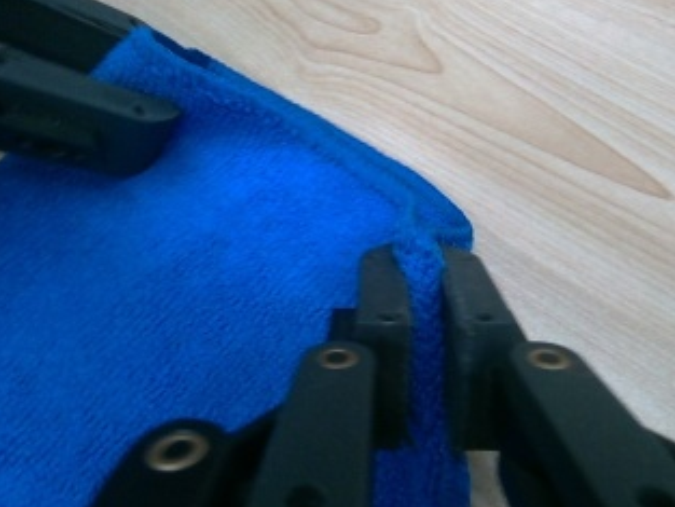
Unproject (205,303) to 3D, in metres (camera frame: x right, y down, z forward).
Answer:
(-0.027, 0.010, 0.099)

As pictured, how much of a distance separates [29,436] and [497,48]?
15.1 centimetres

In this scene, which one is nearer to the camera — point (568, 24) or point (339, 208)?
point (339, 208)

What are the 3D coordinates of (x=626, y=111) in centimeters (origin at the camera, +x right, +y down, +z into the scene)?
(8.1, -4.0, 12.5)

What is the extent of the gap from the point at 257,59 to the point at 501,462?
0.433 ft

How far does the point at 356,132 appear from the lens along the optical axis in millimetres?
134

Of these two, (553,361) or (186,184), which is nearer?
(553,361)

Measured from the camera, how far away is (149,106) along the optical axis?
0.104 m

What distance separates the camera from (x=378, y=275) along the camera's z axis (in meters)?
0.087

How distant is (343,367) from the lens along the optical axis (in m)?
0.065

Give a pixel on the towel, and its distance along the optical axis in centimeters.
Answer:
(136,320), 10.0 centimeters

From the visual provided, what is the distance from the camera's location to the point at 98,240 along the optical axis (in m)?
0.108

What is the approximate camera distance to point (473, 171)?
125mm

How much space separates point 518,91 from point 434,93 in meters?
0.024

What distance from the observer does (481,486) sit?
0.084 m

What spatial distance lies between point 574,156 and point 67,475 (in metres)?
0.136

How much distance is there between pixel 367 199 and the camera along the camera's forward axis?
0.343 ft

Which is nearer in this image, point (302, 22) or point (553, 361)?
point (553, 361)
